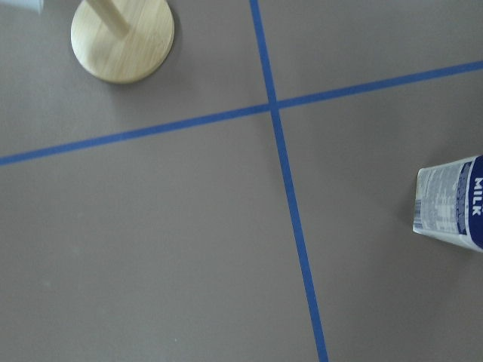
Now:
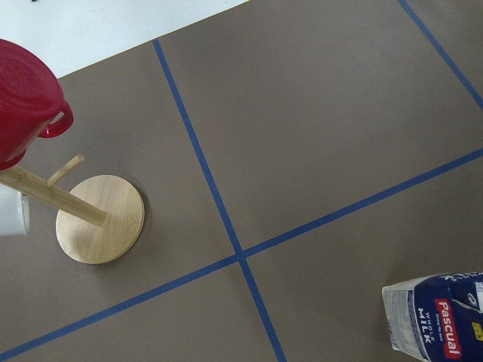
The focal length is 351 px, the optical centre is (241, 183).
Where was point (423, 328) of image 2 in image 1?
[475, 199]
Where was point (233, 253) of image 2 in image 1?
[266, 101]
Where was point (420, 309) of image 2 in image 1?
[478, 179]
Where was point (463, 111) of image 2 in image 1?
out of view
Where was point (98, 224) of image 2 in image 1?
[120, 36]
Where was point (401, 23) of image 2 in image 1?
out of view
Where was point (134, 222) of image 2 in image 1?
[161, 42]
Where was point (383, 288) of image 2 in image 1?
[421, 169]
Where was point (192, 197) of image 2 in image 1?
[230, 30]
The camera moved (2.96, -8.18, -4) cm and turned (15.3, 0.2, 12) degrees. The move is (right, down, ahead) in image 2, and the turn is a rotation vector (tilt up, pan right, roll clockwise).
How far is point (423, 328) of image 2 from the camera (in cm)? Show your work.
In image 1: (475, 199)
Lens distortion: small
Corrected for the turn = (475, 199) rotated by (-15.3, -0.2, -12) degrees = (488, 244)
Shift in y = 244 − 328 = -84 px
Pixels from centre = 244 − 183 = 61 px
Depth = (focal length × move down − pixels from centre × move ahead) / shift = (351 × (-8.18) − 61 × (-4)) / (-84) = (-2871.18 − (-244)) / (-84) = -2627.18 / (-84) = 31.3 cm
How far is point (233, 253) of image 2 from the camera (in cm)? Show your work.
In image 1: (266, 101)
Lens distortion: small
Corrected for the turn = (266, 101) rotated by (-15.3, -0.2, -12) degrees = (257, 192)
Shift in y = 192 − 253 = -61 px
Pixels from centre = 192 − 183 = 9 px
Depth = (focal length × move down − pixels from centre × move ahead) / shift = (351 × (-8.18) − 9 × (-4)) / (-61) = (-2871.18 − (-36)) / (-61) = -2835.18 / (-61) = 46.5 cm
